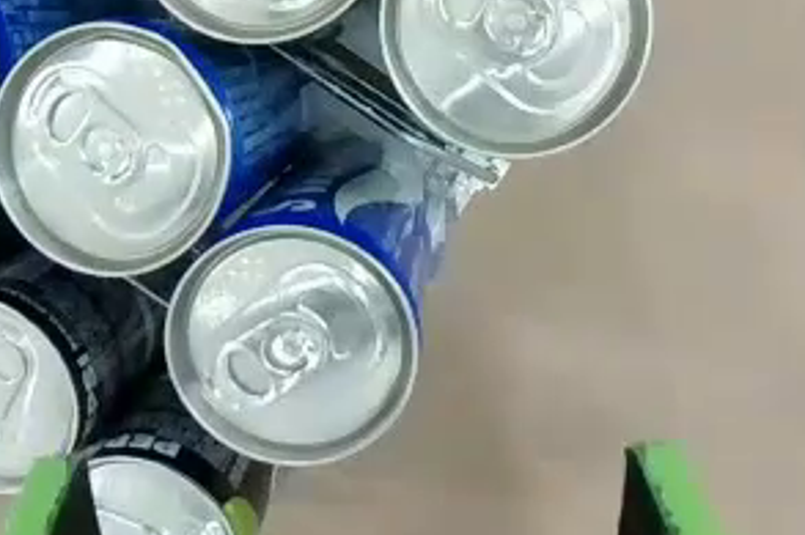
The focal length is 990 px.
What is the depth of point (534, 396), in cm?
34.1
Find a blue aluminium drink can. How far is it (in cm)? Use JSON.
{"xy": [292, 316], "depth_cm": 19.5}
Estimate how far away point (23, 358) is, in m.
0.221
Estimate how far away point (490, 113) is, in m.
0.186
